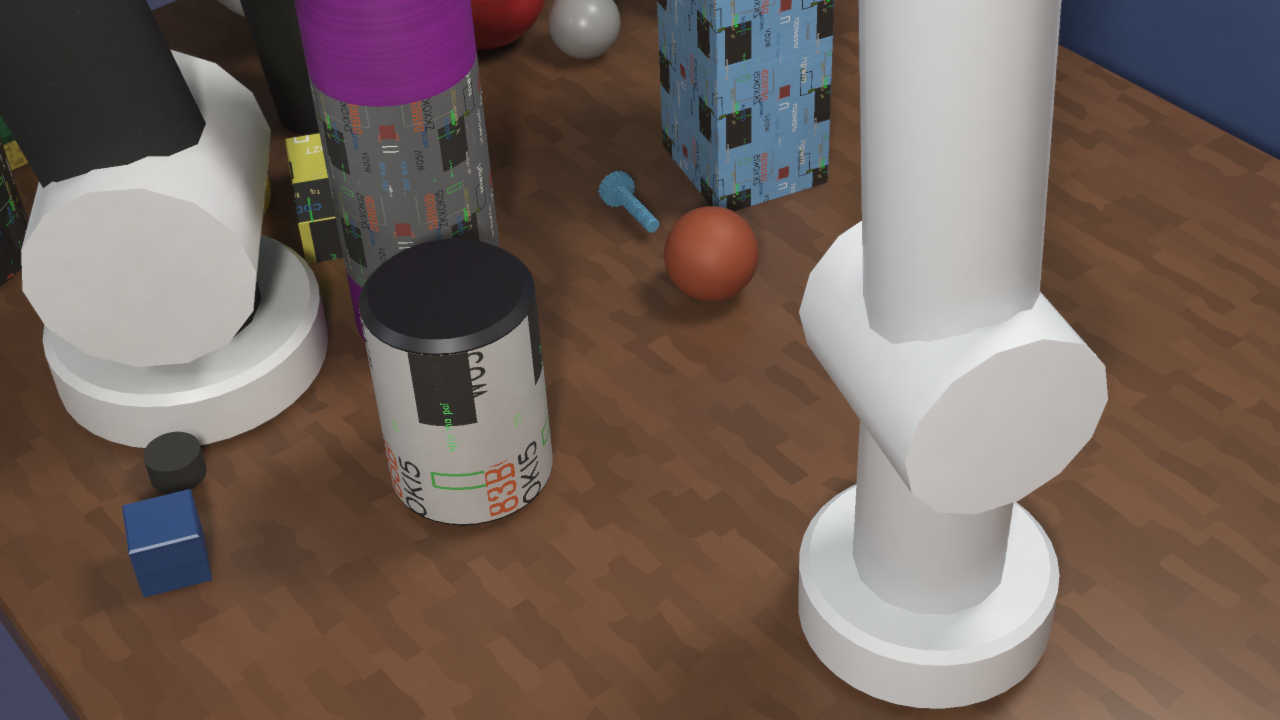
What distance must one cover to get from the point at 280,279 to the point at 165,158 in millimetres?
118

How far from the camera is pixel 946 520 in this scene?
0.68 metres

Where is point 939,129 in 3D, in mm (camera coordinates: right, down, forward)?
(92, -71, 559)

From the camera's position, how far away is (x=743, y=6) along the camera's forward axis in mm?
888

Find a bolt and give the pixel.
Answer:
(621, 194)

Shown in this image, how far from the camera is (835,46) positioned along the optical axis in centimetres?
108.7

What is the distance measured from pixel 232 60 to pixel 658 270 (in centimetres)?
33.5

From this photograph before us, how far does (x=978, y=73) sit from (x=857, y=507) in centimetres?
22.6

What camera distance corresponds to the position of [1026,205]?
588 mm

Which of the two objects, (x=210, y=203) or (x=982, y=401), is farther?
(x=210, y=203)

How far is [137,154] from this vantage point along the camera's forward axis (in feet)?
2.54

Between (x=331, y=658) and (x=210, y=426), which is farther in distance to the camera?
(x=210, y=426)

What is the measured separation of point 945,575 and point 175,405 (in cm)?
36.0

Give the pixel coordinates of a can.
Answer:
(458, 379)

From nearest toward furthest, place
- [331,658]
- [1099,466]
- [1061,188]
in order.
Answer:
[331,658]
[1099,466]
[1061,188]

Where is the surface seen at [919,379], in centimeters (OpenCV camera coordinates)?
(9.5, 0.7, 61.7)

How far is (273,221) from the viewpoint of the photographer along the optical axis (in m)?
0.98

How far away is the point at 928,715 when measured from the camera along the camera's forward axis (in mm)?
722

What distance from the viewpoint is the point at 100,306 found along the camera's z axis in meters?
0.80
